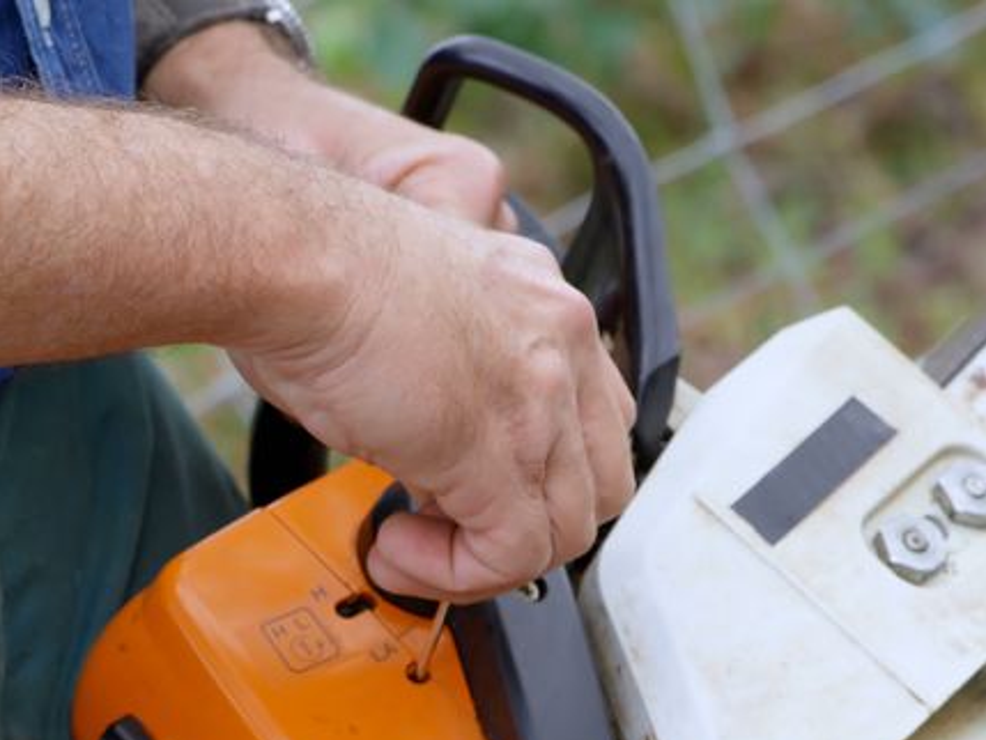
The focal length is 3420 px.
Input: depth from camera for the orange chainsaw body @ (283, 715)
No need to be exact. Spell it out.
Output: forty inches
Input: Estimate depth: the black top handle @ (589, 256). No need to be exact. Spell it out.
Output: forty-four inches
Input: If I drew a straight line from the black top handle @ (589, 256) to the white chainsaw cover @ (805, 598), how long would it be? No need to be exact. Spell it out.
Output: seven inches
Input: The spot at (214, 660) from the orange chainsaw body @ (283, 715), distance? No need to be exact. Spell it out.
Output: one inch
Input: How much distance separates the camera from the spot at (846, 488)? No need to be exact. Spell it out.
Output: forty inches
Input: I'd like the distance from the camera to the white chainsaw cover. No need to be exact. Spell it out.
Output: thirty-nine inches
Input: Compute the depth of the spot at (686, 679) in camera coordinates. No need to be exact. Spell it out.
Output: thirty-nine inches
